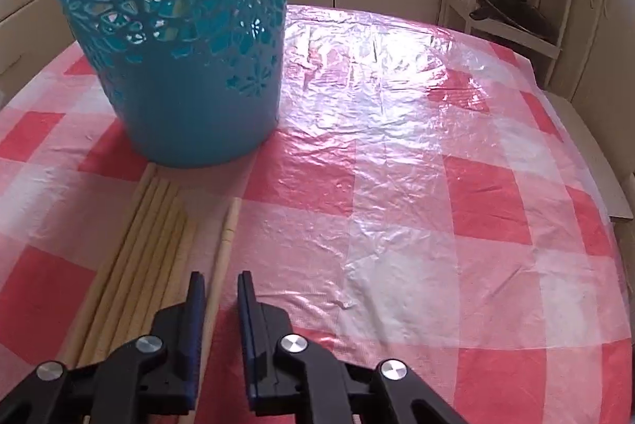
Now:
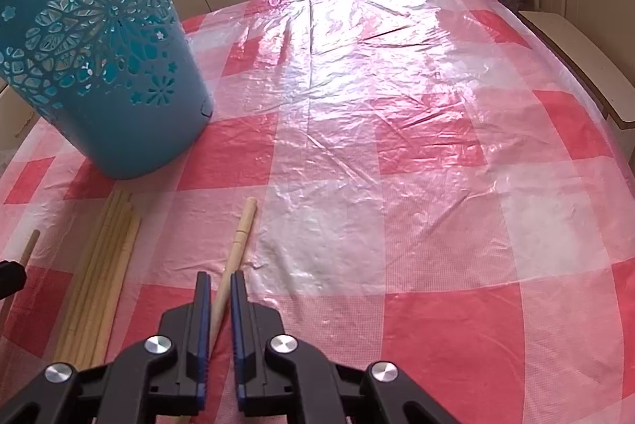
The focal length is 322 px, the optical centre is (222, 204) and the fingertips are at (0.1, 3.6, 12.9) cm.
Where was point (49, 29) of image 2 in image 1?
out of view
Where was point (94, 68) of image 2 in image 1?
[205, 30]
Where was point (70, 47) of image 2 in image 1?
out of view
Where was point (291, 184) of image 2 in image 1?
[375, 223]
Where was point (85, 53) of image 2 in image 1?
[204, 8]
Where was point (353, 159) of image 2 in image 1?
[431, 212]
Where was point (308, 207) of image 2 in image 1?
[393, 252]
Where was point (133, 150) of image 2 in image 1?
[198, 138]
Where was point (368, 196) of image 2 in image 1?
[446, 253]
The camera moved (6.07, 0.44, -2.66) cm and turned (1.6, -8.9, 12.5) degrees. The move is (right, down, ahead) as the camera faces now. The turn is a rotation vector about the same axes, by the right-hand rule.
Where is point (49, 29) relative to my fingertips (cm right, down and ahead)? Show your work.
In image 1: out of view, so can't triangulate
Depth by eye: about 11.7 cm
Right of the camera: about -8.0 cm
Down from the camera: about -8.1 cm
From the fingertips = (right, down, depth) - fingertips = (-8.0, -8.1, 11.7) - (0.1, 3.6, 12.9) = (-8.1, -11.7, -1.2) cm
Between the fingers? no
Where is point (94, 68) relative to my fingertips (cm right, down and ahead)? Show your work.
In image 1: (205, 30)
Lens distortion: too large to triangulate
Depth by eye: about 14.1 cm
Right of the camera: about -6.4 cm
Down from the camera: about -6.8 cm
From the fingertips = (right, down, depth) - fingertips = (-6.4, -6.8, 14.1) - (0.1, 3.6, 12.9) = (-6.5, -10.4, 1.2) cm
Between the fingers? no
